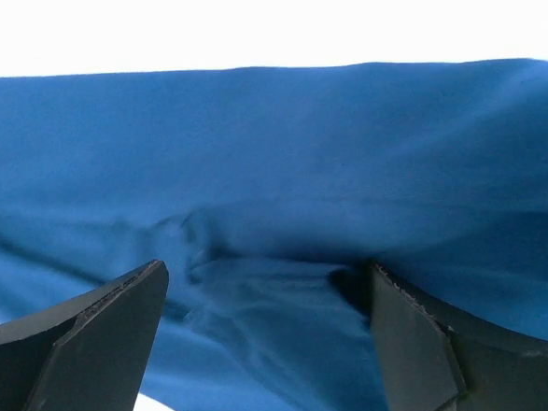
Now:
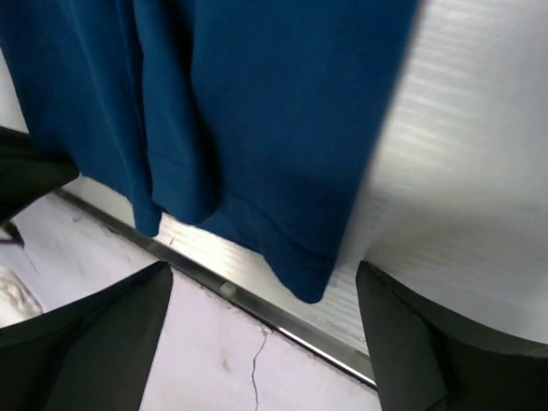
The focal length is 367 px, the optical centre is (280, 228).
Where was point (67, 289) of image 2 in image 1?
out of view
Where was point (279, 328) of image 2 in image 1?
out of view
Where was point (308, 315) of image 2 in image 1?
out of view
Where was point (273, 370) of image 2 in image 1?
out of view
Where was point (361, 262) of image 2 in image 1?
on the gripper
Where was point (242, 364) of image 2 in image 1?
out of view
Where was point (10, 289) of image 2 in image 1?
out of view
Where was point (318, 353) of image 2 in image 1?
out of view
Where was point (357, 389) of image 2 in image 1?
out of view
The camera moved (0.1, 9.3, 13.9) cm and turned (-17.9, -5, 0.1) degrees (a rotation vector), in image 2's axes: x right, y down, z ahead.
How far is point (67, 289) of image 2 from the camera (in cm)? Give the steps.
In image 1: out of view, so can't triangulate
Depth ≈ 39.4 cm
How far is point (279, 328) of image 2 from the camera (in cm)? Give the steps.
In image 1: out of view, so can't triangulate
Depth ≈ 20.0 cm
